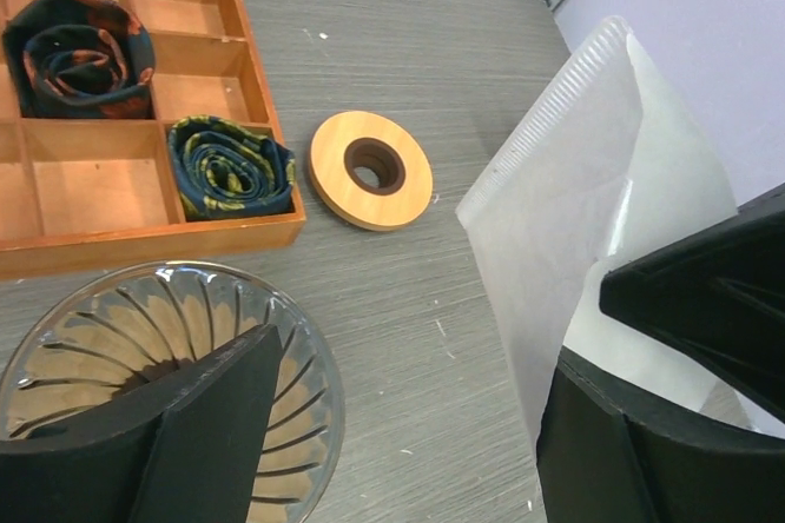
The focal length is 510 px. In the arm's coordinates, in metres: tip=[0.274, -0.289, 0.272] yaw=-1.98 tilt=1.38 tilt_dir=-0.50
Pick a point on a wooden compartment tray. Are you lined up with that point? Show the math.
Wooden compartment tray: at (41, 196)
Spot straight below the gripper: (325, 395)
Gap right in the image ≈ -0.161 m
Gap up in the image ≈ 0.163 m
Image right, in the arm's axes = (cos(yaw), sin(yaw)) = (cos(-1.98), sin(-1.98)) = (-0.398, -0.917)
Image up, in the arm's axes = (-sin(yaw), cos(yaw)) = (0.917, -0.398)
Move = gap right × image right + gap up × image up = -0.161 × (-0.398, -0.917) + 0.163 × (0.917, -0.398) = (0.214, 0.083) m
Goal = tip + move = (0.274, -0.289) + (0.214, 0.083) = (0.488, -0.206) m
Length of the move = √(0.214² + 0.083²) = 0.230 m
Lined up (within 0.02 m)? 0.230 ≥ 0.02, so no
